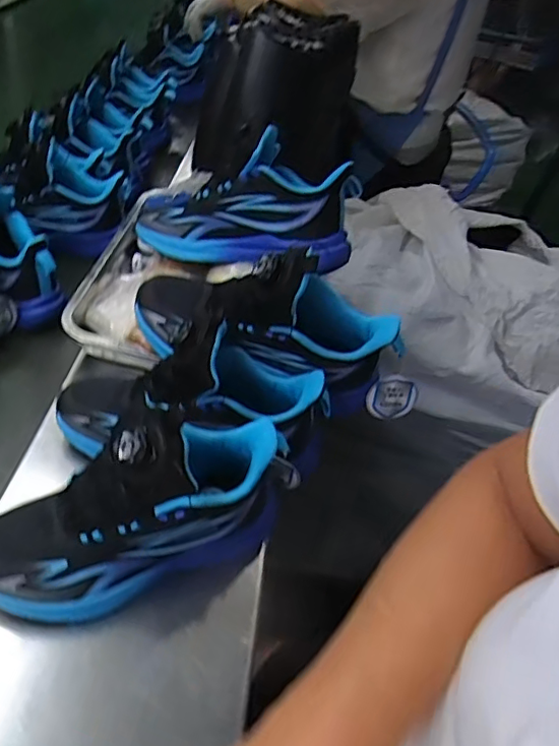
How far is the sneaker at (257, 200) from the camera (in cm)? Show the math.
Edge pixels: (140, 211), (344, 209)
True size across the line of sight ≈ 22.5 cm
Size in pixels = sqrt((344 - 140)^2 + (211 - 209)^2) = 204 px
Focal length ≈ 580 px
Depth = focal length * true size / size in pixels = 580 * 22.5 / 204 = 64.0 cm
